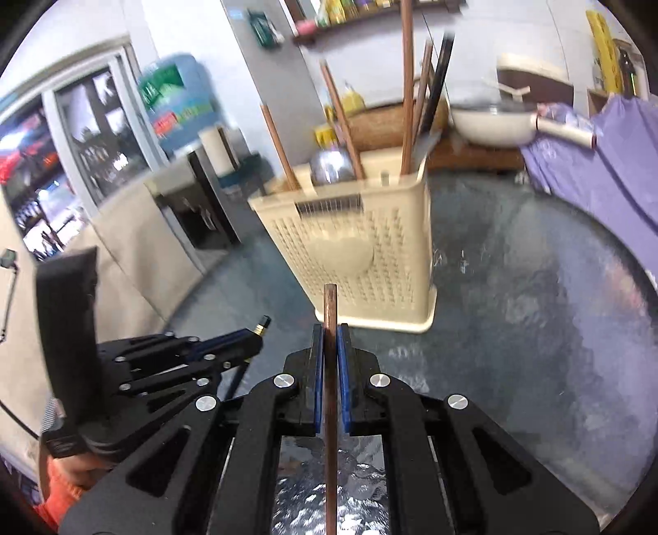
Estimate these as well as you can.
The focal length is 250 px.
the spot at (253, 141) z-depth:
34.7 inches.
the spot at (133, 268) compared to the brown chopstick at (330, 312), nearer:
The brown chopstick at (330, 312).
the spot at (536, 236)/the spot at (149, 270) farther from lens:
The spot at (149, 270).
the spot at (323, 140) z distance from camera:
39.0 inches.
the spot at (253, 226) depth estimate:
39.0 inches.
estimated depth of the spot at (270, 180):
38.8 inches.
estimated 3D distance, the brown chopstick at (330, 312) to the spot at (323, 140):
40.3 inches.
